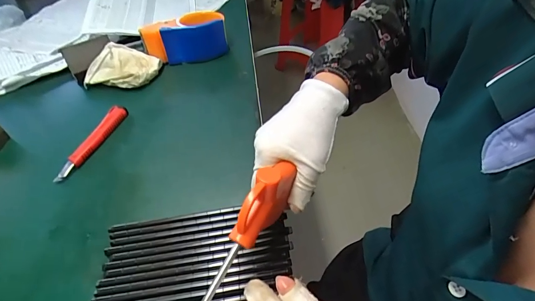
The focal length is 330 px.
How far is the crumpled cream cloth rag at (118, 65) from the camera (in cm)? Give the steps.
Edges: (89, 65), (162, 65)
Real size across the view ≈ 11.6 cm
Apparent size = 162 − 89 = 73 px
Depth = focal length × real size / apparent size = 330 × 11.6 / 73 = 52.4 cm
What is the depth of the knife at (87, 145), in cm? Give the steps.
Edges: (123, 107), (56, 182)
Real size across the view ≈ 13.0 cm
Apparent size = √((123 − 56)² + (182 − 107)²) = 101 px
Depth = focal length × real size / apparent size = 330 × 13.0 / 101 = 42.5 cm
